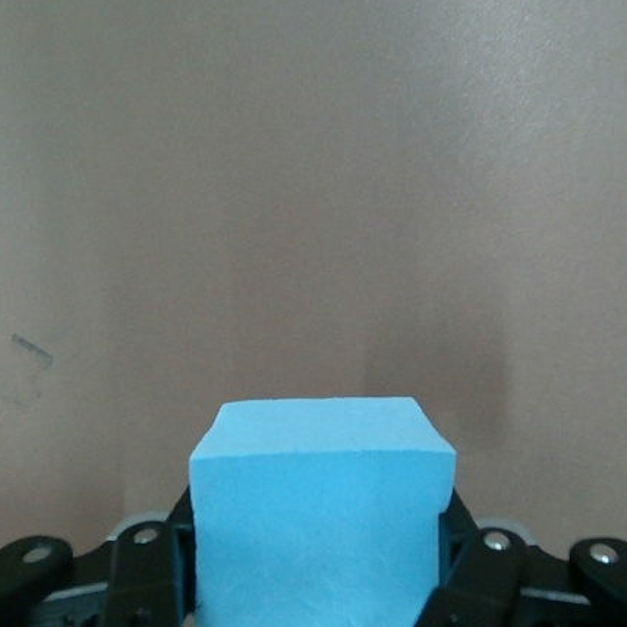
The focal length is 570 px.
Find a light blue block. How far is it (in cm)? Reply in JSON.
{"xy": [318, 497], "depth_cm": 12.2}
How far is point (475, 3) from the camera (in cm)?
20.9
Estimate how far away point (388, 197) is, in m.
0.208
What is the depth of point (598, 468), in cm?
19.2
